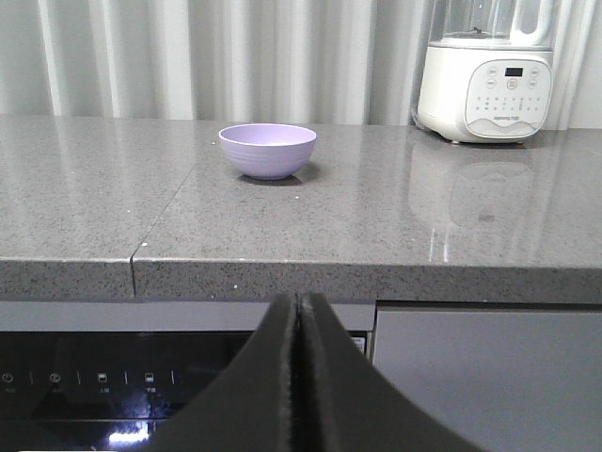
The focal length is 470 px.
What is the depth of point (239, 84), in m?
0.997
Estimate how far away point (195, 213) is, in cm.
52.0
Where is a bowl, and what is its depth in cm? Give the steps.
Pixel: (266, 151)
Opposite edges: (224, 151), (311, 151)
Span in pixels = 311 − 224 = 87 px
Actual span ≈ 11.4 cm
Distance = focal length × actual span ÷ span in pixels = 470 × 11.4 ÷ 87 = 61.6 cm
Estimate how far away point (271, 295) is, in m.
0.436
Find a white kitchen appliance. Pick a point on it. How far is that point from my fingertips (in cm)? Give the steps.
Where the fingertips would meet: pixel (301, 327), depth ≈ 12.0 cm
White kitchen appliance: pixel (485, 89), depth ≈ 79.2 cm
Forward = object depth − fingertip depth = 79.2 − 12.0 = 67.2 cm
Right of the fingertips ≈ 31.0 cm
Down from the fingertips ≈ -23.3 cm
Distance = √(forward² + right² + down²) = √(67.2² + 31.0² + (-23.3)²) = 77.6 cm
